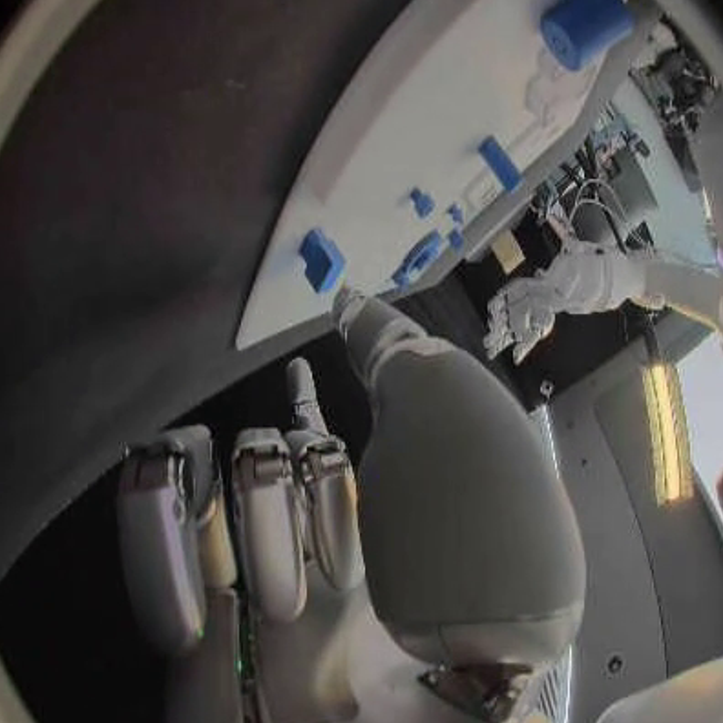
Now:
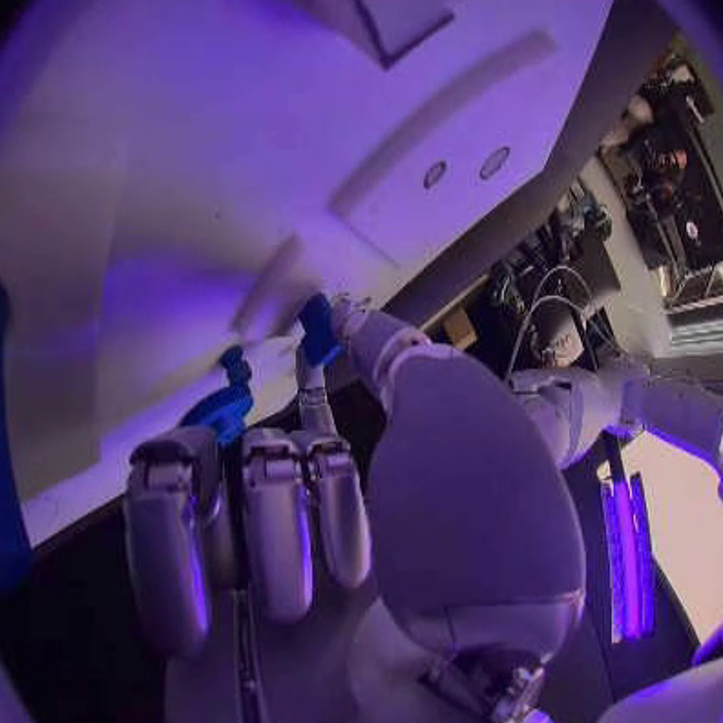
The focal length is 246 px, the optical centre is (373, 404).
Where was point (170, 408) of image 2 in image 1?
[423, 228]
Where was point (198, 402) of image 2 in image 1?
[425, 233]
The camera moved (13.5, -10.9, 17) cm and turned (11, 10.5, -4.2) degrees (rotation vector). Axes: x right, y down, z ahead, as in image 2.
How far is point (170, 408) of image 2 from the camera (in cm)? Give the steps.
Match in image 1: (423, 228)
Lens distortion: too large to triangulate
Estimated depth ≈ 11.4 cm
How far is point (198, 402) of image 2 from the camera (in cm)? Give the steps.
Match in image 1: (425, 233)
Lens distortion: too large to triangulate
Estimated depth ≈ 13.6 cm
